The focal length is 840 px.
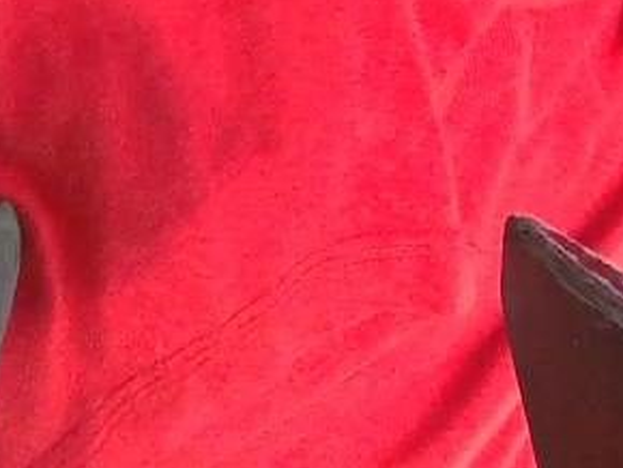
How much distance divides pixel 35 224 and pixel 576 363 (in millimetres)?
95

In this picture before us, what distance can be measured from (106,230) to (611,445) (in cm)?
9.8

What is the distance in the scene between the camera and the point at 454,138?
24.4cm

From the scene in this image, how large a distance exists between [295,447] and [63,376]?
0.087m

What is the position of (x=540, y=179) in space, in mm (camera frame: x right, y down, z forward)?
(80, -20, 298)

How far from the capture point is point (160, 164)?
164 mm

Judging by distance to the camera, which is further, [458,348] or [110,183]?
[458,348]

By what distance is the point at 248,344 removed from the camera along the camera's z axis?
0.652ft

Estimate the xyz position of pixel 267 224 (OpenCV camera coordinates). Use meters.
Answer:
(-0.010, -0.002, 0.189)

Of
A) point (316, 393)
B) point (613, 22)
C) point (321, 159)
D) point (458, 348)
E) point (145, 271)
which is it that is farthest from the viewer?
point (613, 22)

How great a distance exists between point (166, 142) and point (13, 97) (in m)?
0.033

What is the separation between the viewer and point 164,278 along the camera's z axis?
17.3 centimetres

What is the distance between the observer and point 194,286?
0.180 m

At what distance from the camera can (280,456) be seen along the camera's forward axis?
23.2cm

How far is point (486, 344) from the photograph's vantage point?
28.5 cm

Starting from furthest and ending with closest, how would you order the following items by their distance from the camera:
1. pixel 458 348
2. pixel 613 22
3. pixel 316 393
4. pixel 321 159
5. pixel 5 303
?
pixel 613 22, pixel 458 348, pixel 316 393, pixel 321 159, pixel 5 303

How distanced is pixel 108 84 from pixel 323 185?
0.206ft

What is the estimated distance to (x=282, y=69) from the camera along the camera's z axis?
0.584ft

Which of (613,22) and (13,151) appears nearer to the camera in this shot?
(13,151)

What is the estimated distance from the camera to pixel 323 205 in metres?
0.199

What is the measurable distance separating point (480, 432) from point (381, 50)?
146 mm

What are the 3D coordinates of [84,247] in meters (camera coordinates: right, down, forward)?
(-0.043, 0.002, 0.161)
